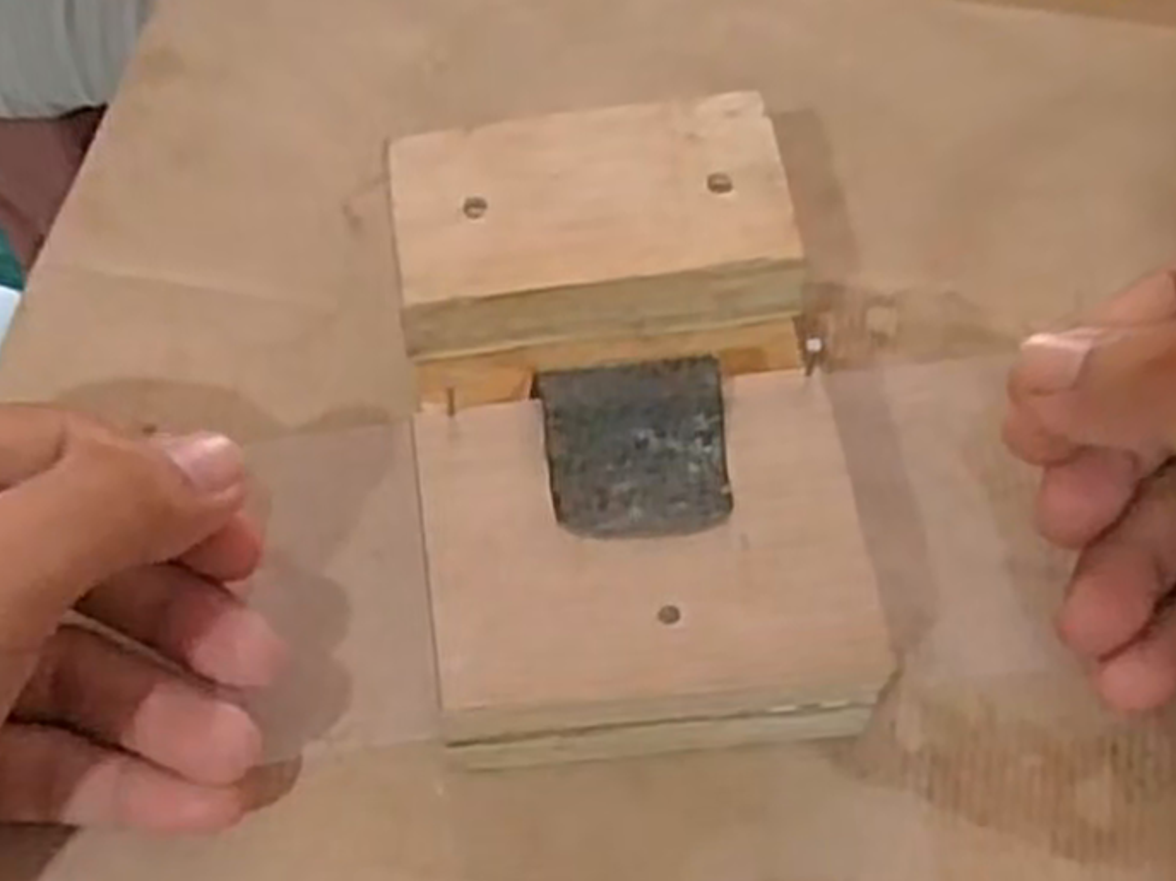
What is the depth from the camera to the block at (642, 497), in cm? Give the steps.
Edges: (609, 106), (672, 750)
True span parallel to the image plane ≈ 12.6 cm
Apparent span = √((672 − 609)² + (750 − 106)²) = 647 px
Focal length ≈ 1380 px
Depth = focal length × true span ÷ apparent span = 1380 × 12.6 ÷ 647 = 26.9 cm
